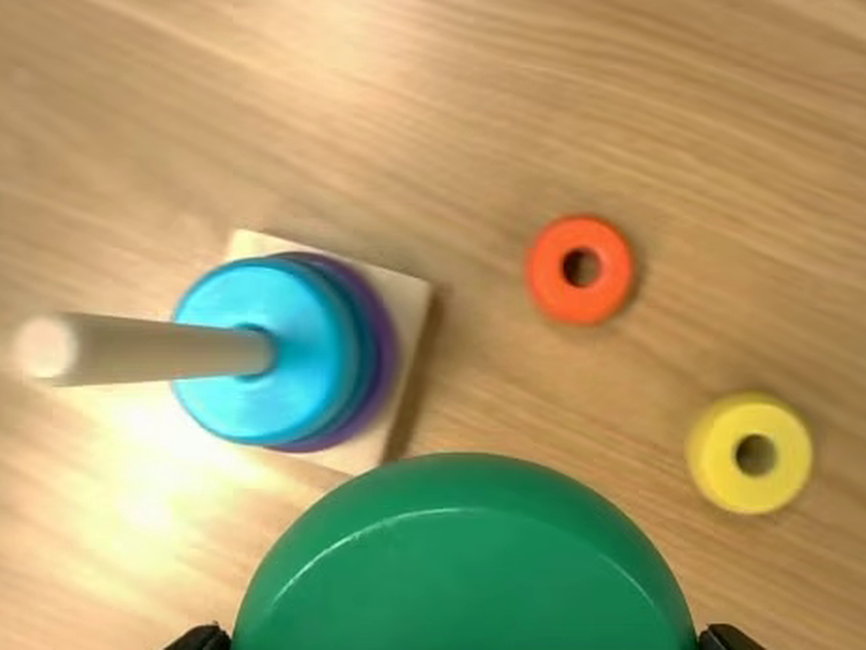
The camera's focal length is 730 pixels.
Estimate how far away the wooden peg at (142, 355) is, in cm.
15.3
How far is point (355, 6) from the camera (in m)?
0.31
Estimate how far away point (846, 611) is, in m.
0.31
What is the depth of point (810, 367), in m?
0.30
